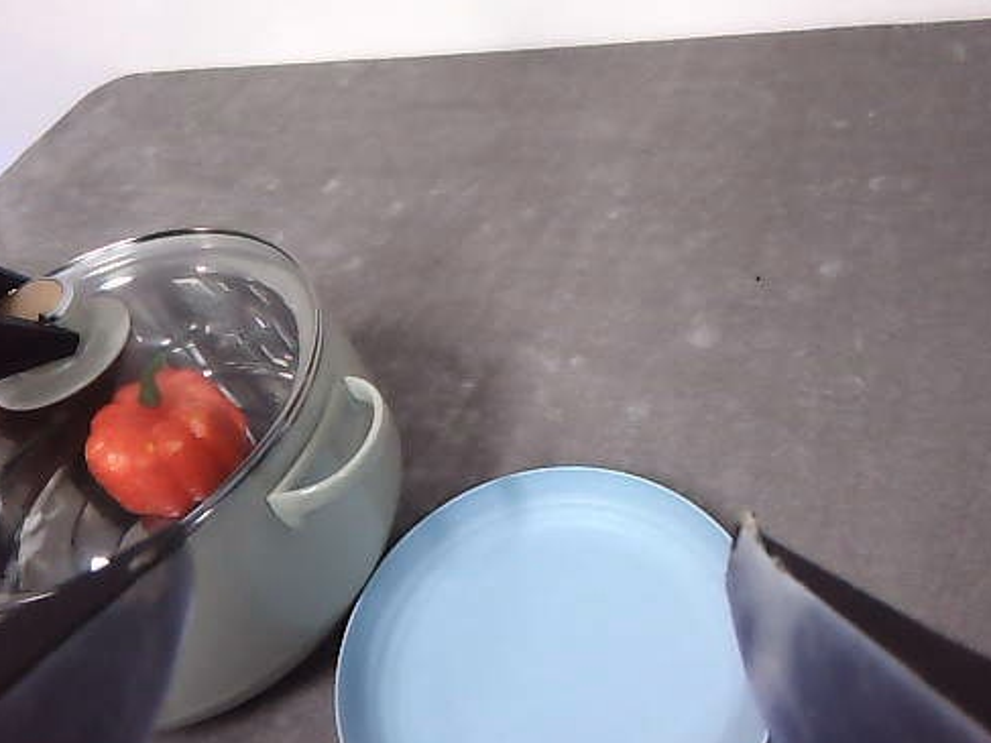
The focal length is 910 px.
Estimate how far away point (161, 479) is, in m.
0.460
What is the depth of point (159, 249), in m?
0.514
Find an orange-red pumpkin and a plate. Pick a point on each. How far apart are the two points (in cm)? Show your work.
Orange-red pumpkin: at (165, 440), depth ≈ 46.3 cm
Plate: at (558, 660), depth ≈ 42.6 cm
Offset across the image ≈ 21.8 cm
Depth offset = 46.3 - 42.6 = 3.7 cm
Straight-line distance = √(offset across the image² + depth offset²) = √(21.8² + 3.7²) = 22.1 cm
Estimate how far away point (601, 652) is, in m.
0.423
